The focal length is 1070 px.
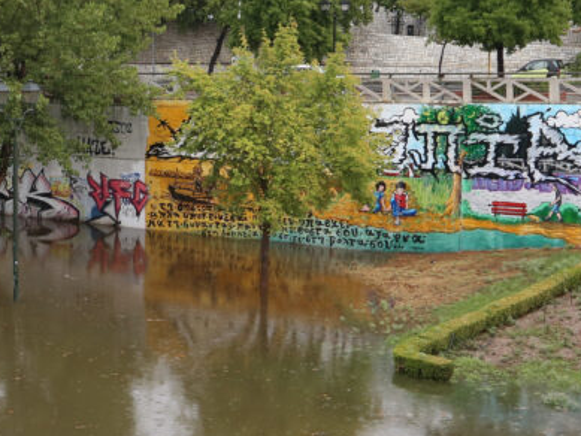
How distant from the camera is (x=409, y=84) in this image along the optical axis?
32.4 meters

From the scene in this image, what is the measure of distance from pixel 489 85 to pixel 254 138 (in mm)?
8892

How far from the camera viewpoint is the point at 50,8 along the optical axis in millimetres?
30238

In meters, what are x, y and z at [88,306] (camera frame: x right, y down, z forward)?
(-4.85, 2.16, 25.63)

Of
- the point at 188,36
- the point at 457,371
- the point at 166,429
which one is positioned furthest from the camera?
the point at 188,36

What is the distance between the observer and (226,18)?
4744 centimetres

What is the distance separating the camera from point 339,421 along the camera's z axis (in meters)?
18.4

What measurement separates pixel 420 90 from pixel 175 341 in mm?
12829

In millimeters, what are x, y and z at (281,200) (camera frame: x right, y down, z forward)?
(-234, -419, 25989)

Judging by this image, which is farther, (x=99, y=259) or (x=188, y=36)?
(x=188, y=36)

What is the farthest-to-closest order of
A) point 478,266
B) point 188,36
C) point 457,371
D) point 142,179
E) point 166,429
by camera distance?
point 188,36
point 142,179
point 478,266
point 457,371
point 166,429

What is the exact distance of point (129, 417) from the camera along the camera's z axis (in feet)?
59.7

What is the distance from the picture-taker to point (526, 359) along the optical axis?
2169 cm

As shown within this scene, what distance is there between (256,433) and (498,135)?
52.7ft

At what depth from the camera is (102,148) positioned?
36463 mm

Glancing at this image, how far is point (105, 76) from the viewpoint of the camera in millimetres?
32436

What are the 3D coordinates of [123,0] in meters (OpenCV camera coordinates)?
(-5.05, -6.60, 31.94)

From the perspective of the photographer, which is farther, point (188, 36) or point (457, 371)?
point (188, 36)

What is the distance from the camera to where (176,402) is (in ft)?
62.5

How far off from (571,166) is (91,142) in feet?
51.4

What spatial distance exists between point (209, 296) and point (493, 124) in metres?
9.86

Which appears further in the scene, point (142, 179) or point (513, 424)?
point (142, 179)

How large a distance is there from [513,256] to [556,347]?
27.8ft
